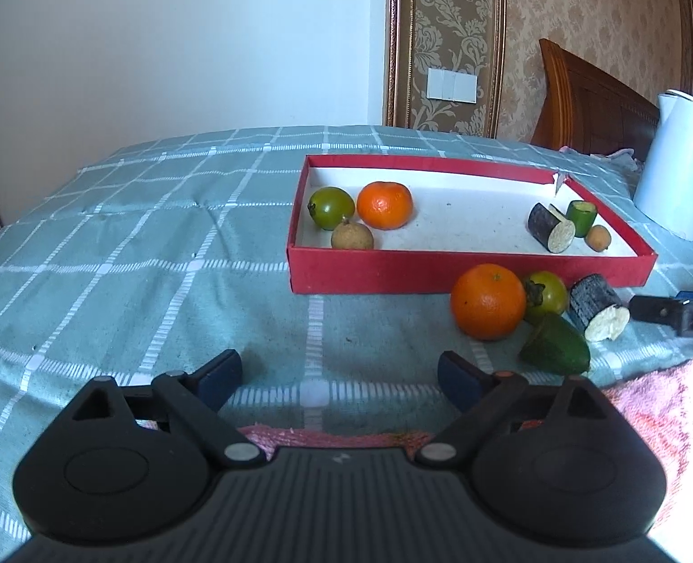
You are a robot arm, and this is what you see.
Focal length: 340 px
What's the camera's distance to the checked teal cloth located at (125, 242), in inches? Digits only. 9.9
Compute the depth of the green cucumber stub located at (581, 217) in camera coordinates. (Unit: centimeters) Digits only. 26.6
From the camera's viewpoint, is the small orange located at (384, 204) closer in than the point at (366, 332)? No
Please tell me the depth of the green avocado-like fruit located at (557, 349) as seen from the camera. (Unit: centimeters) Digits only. 14.4
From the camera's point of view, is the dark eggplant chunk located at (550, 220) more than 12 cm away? Yes
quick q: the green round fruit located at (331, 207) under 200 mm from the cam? No
